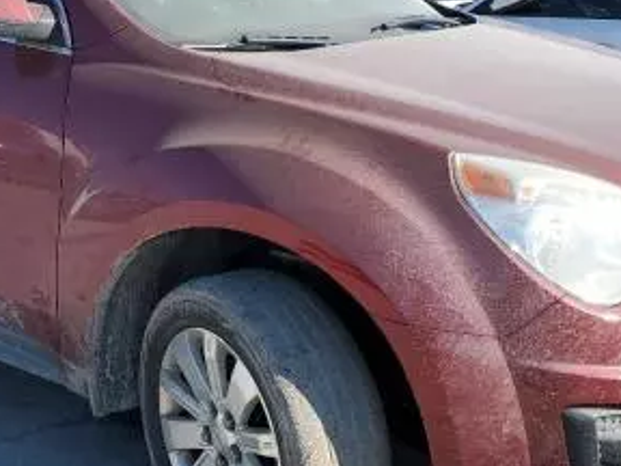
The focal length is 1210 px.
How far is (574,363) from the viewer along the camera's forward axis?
2.49m

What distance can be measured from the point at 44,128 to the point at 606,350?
5.05ft

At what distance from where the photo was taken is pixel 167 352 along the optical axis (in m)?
3.02

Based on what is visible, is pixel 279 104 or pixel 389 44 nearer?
pixel 279 104

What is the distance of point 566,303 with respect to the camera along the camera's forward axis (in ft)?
8.14

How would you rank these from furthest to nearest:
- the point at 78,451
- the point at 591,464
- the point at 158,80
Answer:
the point at 78,451 → the point at 158,80 → the point at 591,464

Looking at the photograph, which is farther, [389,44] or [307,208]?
[389,44]

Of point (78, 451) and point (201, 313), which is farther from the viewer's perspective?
point (78, 451)

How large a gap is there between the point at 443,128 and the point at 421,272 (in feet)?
1.15

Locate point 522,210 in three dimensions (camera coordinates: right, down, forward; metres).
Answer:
(0.43, -0.05, 2.54)

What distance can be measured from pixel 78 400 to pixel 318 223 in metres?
1.68

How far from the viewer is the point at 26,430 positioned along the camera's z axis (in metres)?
3.76

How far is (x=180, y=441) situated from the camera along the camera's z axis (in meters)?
3.07

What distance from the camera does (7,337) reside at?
3.41 meters

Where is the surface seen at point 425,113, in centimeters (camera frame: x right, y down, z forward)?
(26, -27, 275)

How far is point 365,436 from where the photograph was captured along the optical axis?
2700 millimetres

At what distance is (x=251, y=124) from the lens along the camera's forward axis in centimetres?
283

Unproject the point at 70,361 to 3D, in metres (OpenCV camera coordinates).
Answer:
(-0.65, 0.35, 3.25)

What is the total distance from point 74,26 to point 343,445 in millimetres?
1331

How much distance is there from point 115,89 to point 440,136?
2.90 ft

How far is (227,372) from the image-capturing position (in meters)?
2.91

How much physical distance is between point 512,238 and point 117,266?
3.40ft

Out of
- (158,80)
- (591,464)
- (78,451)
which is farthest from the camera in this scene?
(78,451)
